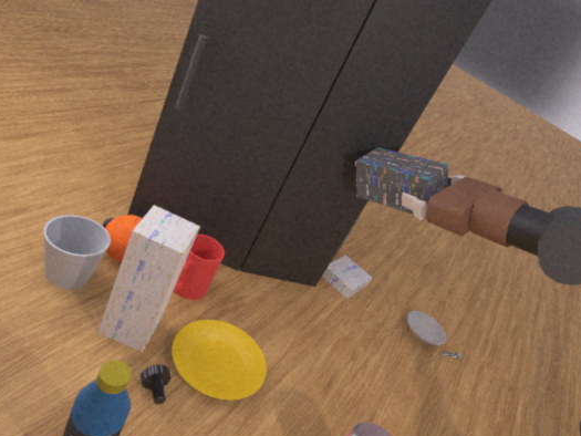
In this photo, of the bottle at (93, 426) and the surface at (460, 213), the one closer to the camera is the bottle at (93, 426).
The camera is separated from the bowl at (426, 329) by 108.6 cm.
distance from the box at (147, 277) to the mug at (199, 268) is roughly 16.1 cm
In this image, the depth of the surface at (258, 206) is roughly 90.2 cm.
